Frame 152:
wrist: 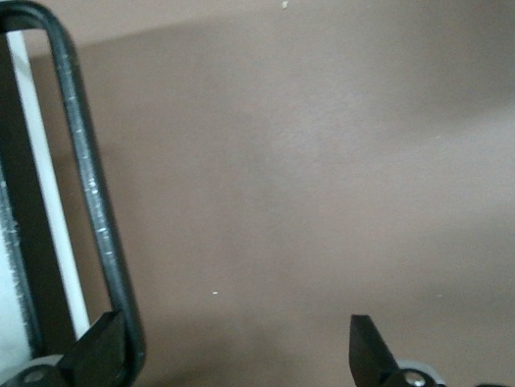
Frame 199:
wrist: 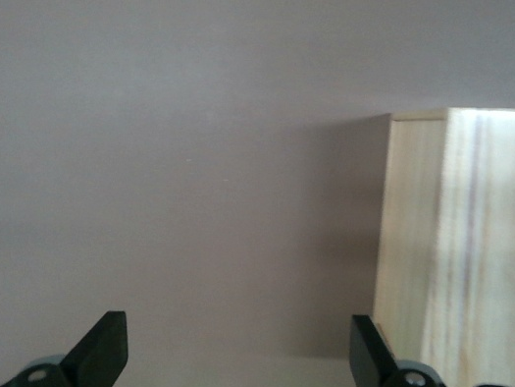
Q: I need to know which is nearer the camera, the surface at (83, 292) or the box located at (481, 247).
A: The box located at (481, 247)
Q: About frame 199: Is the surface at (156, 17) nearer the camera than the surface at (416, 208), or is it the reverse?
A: The surface at (416, 208)
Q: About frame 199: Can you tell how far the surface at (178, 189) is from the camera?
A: Approx. 61.4 centimetres
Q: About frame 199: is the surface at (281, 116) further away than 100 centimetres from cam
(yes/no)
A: No
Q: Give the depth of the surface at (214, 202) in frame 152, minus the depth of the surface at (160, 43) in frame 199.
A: -27.8 centimetres
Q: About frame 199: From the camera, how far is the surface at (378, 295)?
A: Approx. 60.5 centimetres
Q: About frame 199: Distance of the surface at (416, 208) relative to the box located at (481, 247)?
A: Approx. 8.6 centimetres
